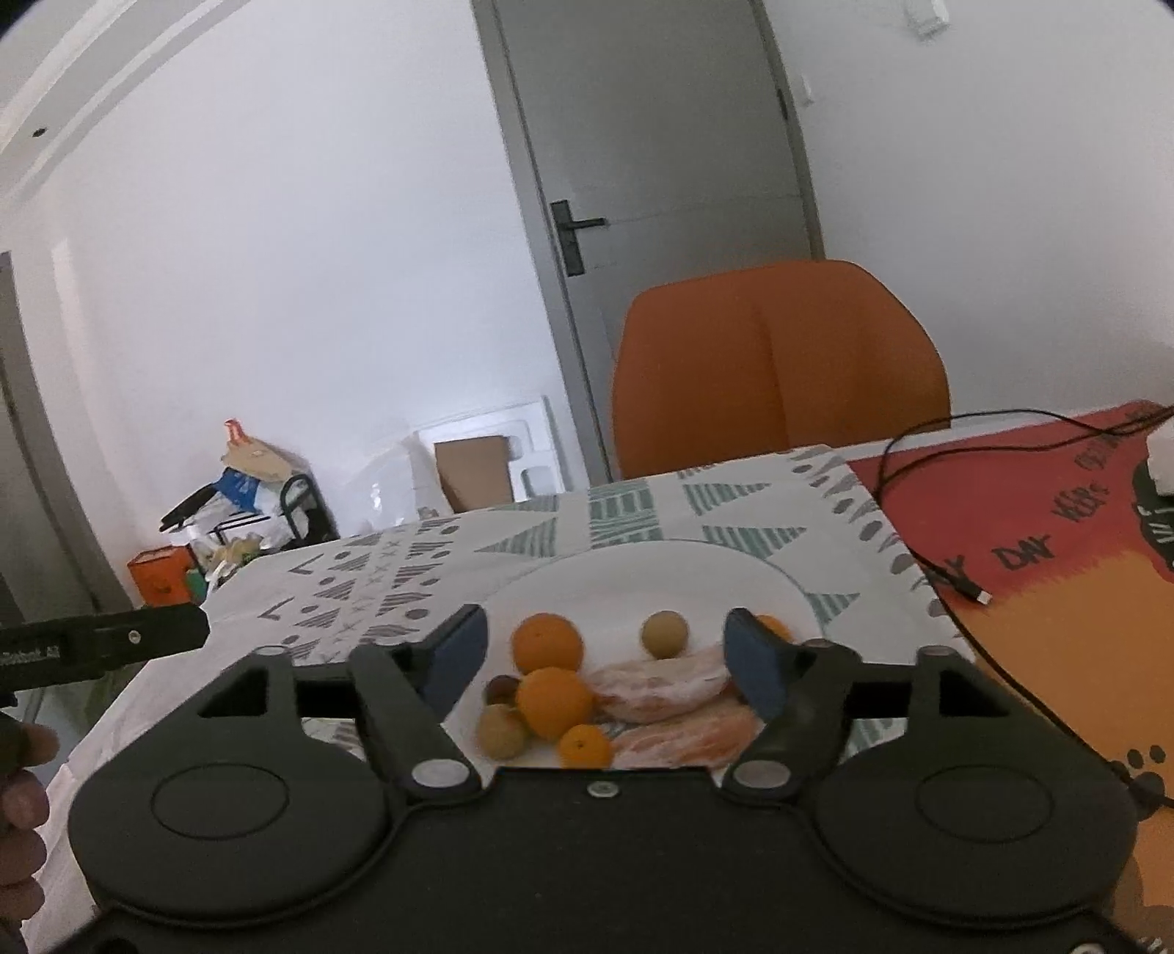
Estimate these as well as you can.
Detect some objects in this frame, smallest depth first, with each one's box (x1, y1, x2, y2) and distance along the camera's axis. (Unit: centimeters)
wrapped sausage: [612, 698, 763, 769]; 21.9 cm
orange fruit: [558, 724, 612, 769]; 22.9 cm
brown round fruit: [476, 704, 529, 761]; 24.2 cm
orange fruit: [515, 667, 594, 742]; 24.7 cm
wrapped sausage: [586, 644, 730, 724]; 25.2 cm
brown round fruit: [484, 674, 519, 706]; 27.2 cm
orange fruit: [511, 613, 584, 675]; 28.5 cm
brown round fruit: [641, 610, 689, 659]; 29.0 cm
white plate: [444, 541, 823, 781]; 33.7 cm
orange chair: [613, 261, 950, 478]; 73.6 cm
grey door: [496, 0, 811, 454]; 137.7 cm
clear plastic bag: [330, 434, 453, 537]; 164.0 cm
brown paper bag: [222, 419, 294, 484]; 169.0 cm
cardboard box: [434, 435, 514, 513]; 176.2 cm
white foam box: [418, 399, 566, 501]; 178.4 cm
orange box: [128, 547, 194, 606]; 185.4 cm

